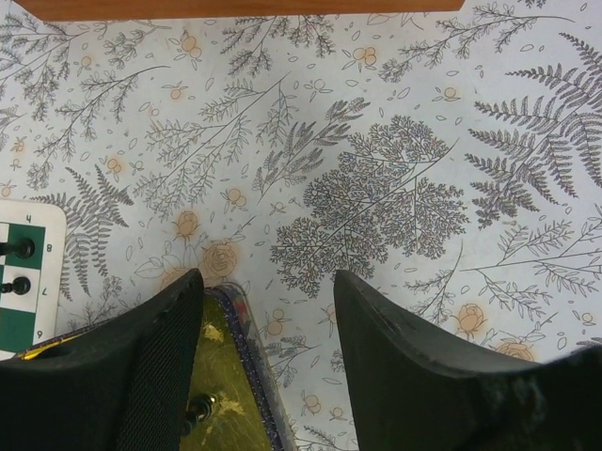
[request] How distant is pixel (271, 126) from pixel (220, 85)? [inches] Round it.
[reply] 2
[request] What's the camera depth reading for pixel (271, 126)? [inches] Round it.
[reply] 12
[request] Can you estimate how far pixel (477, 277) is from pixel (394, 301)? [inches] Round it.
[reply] 2
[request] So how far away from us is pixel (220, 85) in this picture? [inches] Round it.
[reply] 13
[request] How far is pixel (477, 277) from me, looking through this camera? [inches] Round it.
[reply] 12
